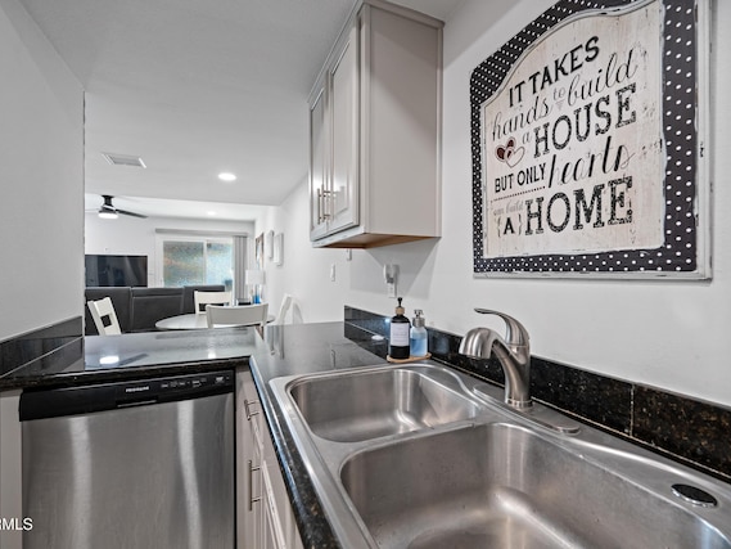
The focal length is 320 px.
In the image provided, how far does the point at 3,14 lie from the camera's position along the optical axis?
984 millimetres

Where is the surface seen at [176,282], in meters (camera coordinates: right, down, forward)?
(-4.03, 0.16, 6.73)

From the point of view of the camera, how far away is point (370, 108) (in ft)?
3.80

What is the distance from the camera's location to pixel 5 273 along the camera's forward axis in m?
1.02

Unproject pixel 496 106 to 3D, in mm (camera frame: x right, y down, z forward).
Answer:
(400, -518, 1018)

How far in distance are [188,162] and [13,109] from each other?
5.50 feet

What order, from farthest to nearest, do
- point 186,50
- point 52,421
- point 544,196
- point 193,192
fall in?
1. point 193,192
2. point 186,50
3. point 52,421
4. point 544,196

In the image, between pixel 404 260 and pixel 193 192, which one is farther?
pixel 193 192

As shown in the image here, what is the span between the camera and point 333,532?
1.43ft

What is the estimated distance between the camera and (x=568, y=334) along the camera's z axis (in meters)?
0.83

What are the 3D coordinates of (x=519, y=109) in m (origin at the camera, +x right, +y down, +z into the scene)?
(0.43, -0.47, 0.94)

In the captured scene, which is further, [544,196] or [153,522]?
[153,522]

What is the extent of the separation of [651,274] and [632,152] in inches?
9.9

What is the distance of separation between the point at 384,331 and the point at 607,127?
114 centimetres

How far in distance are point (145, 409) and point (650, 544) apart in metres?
1.40

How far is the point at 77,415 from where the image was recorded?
1.06 m

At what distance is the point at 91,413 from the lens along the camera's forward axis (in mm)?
1076

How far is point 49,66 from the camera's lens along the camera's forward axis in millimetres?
1263

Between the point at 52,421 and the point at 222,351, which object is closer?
the point at 52,421

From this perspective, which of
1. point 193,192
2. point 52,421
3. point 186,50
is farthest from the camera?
point 193,192

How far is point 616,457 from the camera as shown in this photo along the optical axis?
0.64 meters

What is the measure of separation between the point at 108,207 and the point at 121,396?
15.2 ft

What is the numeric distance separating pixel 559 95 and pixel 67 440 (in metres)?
1.81
